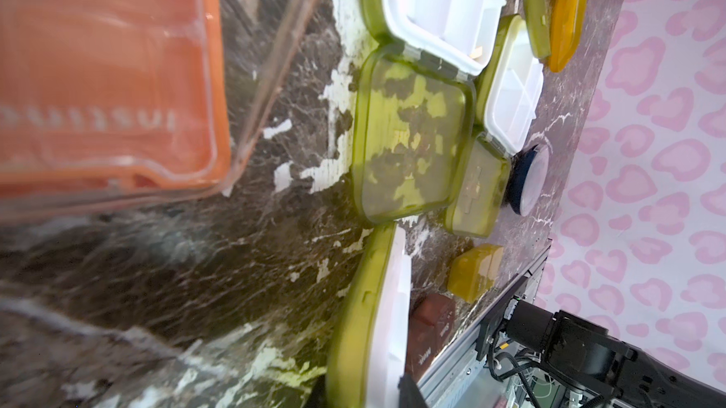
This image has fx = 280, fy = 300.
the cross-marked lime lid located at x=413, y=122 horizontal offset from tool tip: Right by 26 millimetres
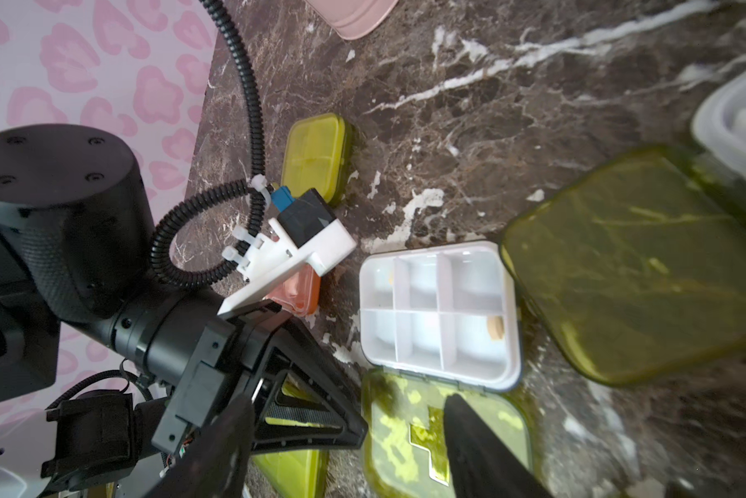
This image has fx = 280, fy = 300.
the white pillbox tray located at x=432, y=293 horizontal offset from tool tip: Right by 47 millimetres
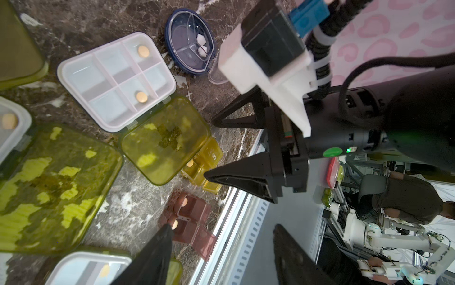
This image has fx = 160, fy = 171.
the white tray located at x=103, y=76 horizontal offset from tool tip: Left by 111 millimetres
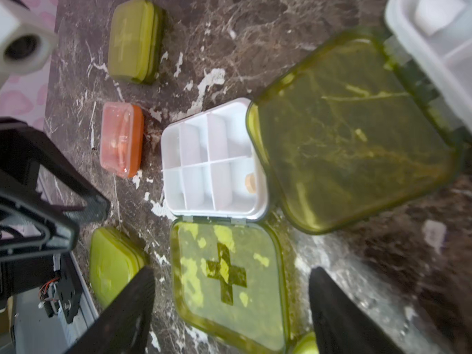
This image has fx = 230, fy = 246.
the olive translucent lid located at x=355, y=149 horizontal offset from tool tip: Right by 59 millimetres
